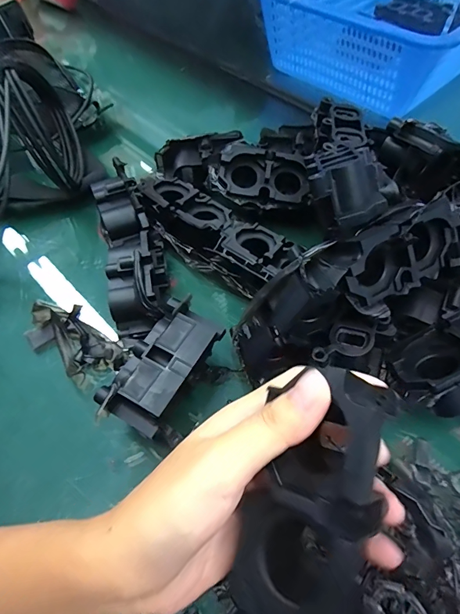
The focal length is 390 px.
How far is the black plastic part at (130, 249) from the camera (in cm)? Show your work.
Opposite edges: (116, 157), (143, 339)
Actual span ≈ 17.8 cm
Span in pixels = sqrt((143 - 116)^2 + (339 - 157)^2) = 184 px
Distance = focal length * actual span / span in pixels = 390 * 17.8 / 184 = 37.7 cm
